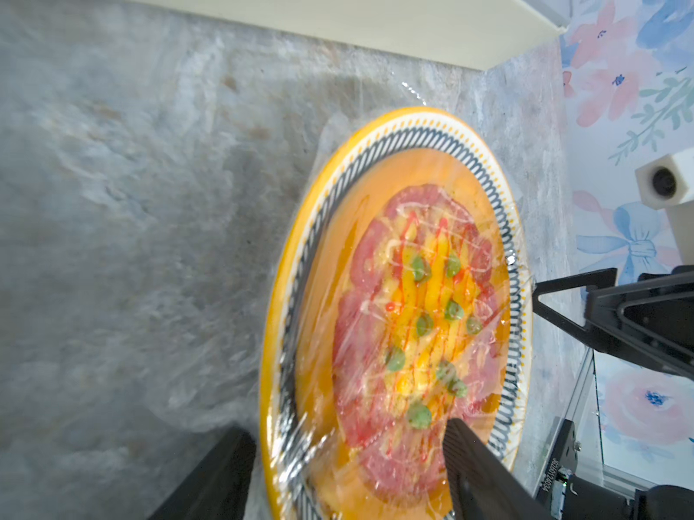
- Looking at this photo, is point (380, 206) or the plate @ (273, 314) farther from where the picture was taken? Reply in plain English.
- My answer is point (380, 206).
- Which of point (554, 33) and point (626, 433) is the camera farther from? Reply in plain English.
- Point (626, 433) sits farther back.
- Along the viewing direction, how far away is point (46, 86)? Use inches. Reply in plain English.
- About 2.9 inches from the camera.
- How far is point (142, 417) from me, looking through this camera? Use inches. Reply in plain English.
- 3.3 inches or so.
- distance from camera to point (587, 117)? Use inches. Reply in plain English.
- Close to 18.0 inches.
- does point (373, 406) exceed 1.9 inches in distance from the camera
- yes
